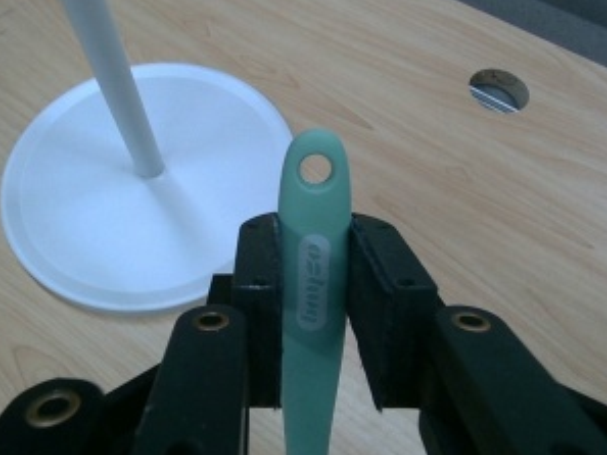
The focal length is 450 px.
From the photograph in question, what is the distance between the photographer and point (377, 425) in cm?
25.4

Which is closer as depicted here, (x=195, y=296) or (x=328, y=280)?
(x=328, y=280)

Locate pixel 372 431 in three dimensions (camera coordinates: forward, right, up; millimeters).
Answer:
(252, 38, -114)

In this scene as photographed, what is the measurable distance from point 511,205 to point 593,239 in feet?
0.190

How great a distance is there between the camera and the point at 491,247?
311 mm

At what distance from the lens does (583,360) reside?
0.920ft

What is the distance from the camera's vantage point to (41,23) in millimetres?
381

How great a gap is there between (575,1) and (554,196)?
59.49 inches

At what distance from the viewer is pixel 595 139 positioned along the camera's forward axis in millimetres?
363

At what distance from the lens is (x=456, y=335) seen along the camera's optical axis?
68 mm

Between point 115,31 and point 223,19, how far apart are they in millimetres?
217

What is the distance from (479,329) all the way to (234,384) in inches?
1.51

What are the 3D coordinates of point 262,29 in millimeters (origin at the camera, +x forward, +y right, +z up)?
(398, -37, 180)

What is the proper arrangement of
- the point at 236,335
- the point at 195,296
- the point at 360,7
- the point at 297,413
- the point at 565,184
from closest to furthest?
the point at 236,335 < the point at 297,413 < the point at 195,296 < the point at 565,184 < the point at 360,7

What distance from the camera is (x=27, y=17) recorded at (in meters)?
0.384

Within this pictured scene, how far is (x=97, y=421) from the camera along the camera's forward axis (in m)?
0.055

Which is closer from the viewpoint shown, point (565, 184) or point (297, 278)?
point (297, 278)

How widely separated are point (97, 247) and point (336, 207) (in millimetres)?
231

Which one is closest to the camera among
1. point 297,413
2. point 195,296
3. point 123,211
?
point 297,413

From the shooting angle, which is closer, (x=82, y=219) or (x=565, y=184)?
(x=82, y=219)

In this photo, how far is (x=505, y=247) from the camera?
0.312 metres

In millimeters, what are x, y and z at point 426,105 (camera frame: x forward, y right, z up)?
(368, 99, 100)

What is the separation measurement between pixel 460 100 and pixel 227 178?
8.09 inches
